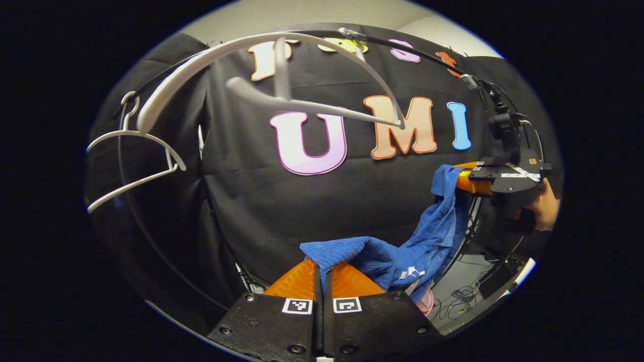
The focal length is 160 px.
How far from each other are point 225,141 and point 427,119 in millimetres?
874

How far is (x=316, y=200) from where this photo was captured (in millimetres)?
639

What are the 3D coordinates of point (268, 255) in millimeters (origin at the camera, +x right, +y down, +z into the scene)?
(-261, 403, 675)

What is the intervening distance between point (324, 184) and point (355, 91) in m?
0.44

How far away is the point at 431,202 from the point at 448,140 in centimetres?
35.4

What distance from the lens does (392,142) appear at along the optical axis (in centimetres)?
59.2

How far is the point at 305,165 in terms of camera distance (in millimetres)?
618

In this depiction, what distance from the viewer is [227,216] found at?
0.61m

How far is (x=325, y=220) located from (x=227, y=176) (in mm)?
469

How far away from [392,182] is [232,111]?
2.492 feet

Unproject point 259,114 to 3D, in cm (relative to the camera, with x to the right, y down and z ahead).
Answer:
(-25.5, -31.1, 56.3)

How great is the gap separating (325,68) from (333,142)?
1.198 ft

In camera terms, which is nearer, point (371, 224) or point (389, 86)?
point (389, 86)

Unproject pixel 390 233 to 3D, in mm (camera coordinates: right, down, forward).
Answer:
(323, 276, 683)

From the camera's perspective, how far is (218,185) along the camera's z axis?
589mm

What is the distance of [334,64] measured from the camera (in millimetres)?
485

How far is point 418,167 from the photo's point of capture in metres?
0.61

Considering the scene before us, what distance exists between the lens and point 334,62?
48.1 cm

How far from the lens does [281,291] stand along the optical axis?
0.07 m
